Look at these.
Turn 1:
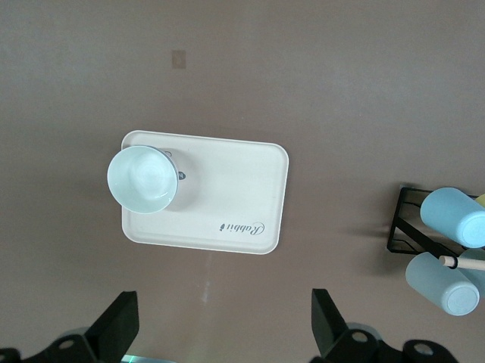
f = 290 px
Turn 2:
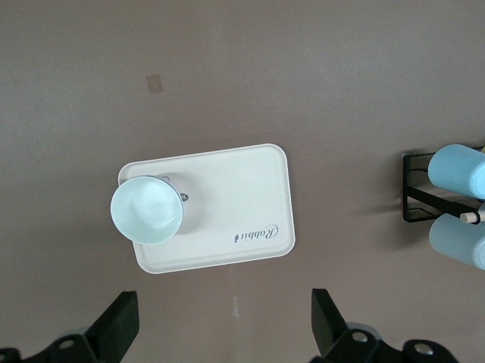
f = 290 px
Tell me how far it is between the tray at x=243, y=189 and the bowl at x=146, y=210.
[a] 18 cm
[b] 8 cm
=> [a] 18 cm
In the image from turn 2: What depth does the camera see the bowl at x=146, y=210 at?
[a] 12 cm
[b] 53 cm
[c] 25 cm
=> [b] 53 cm
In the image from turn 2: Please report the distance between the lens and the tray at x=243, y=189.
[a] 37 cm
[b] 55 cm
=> [b] 55 cm
